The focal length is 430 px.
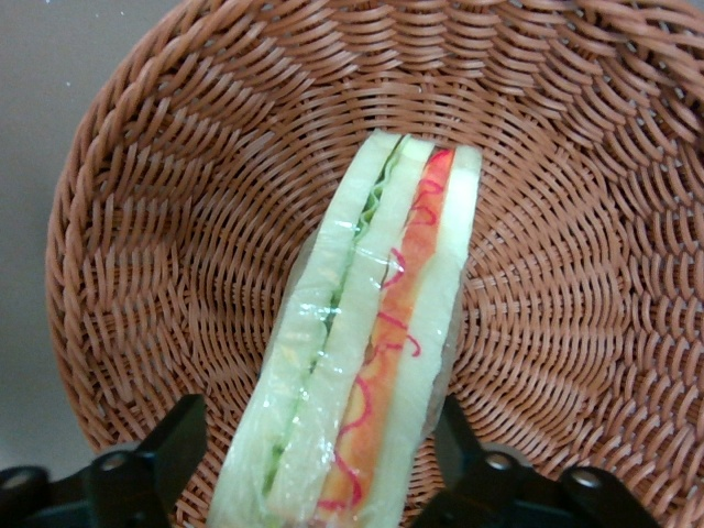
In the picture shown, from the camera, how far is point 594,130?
17.3 centimetres

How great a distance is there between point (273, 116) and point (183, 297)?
10.0cm

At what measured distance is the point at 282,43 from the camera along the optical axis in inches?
6.40

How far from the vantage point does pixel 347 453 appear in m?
0.111

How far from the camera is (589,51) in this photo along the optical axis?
150mm

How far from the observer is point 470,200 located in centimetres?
15.5

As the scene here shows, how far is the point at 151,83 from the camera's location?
5.99 inches

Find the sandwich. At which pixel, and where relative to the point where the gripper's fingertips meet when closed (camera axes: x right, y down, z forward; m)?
(373,353), offset (0.017, -0.028, -0.040)

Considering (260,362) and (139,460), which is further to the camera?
(260,362)

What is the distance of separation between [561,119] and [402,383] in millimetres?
135

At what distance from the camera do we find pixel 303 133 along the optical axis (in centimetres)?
19.3

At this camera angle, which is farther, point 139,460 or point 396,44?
point 396,44

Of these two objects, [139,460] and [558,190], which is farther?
[558,190]

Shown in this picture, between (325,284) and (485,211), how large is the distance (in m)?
0.093

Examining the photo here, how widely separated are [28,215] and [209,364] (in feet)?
0.415

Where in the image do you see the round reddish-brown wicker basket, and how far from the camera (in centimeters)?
(165, 220), 19.8 centimeters

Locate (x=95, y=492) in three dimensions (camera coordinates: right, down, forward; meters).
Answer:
(-0.059, 0.051, 0.096)

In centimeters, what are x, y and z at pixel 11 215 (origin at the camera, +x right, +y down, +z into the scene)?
(-18.4, -2.9, 22.7)

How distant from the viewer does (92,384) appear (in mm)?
188
